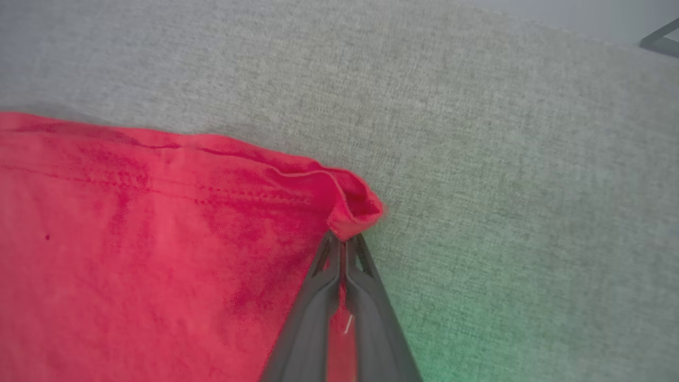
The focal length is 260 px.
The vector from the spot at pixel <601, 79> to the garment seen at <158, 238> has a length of 20 cm.
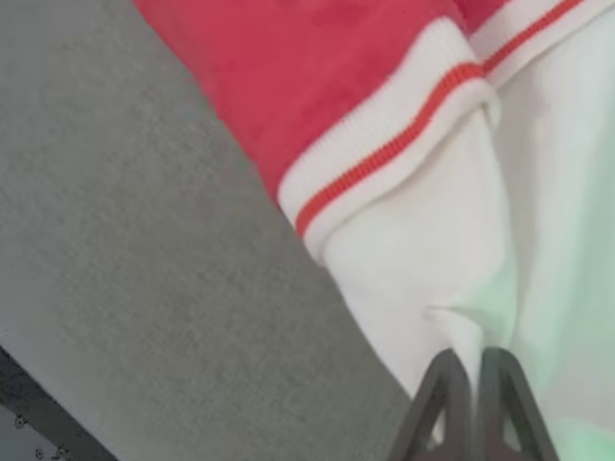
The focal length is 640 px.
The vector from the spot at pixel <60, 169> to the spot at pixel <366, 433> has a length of 13 cm.
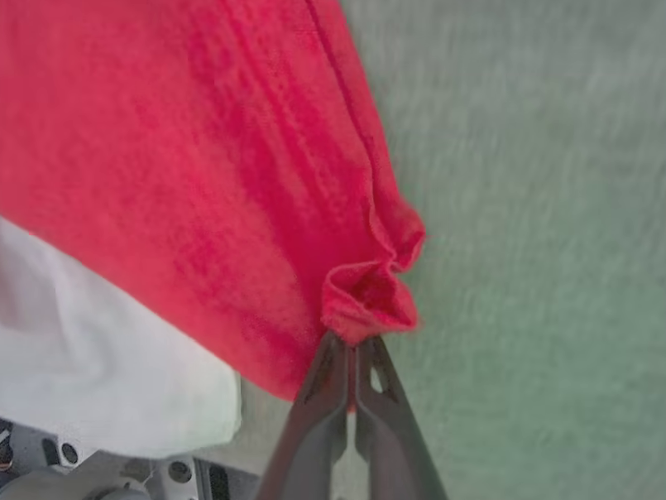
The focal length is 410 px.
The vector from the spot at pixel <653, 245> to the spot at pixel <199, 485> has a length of 38 cm.
